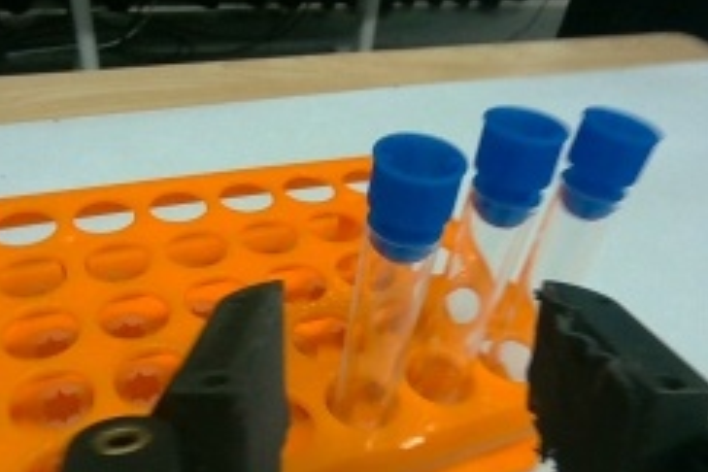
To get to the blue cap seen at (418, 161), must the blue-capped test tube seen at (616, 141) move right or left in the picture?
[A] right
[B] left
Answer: [B]
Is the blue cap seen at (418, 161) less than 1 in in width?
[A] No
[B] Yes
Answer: [B]
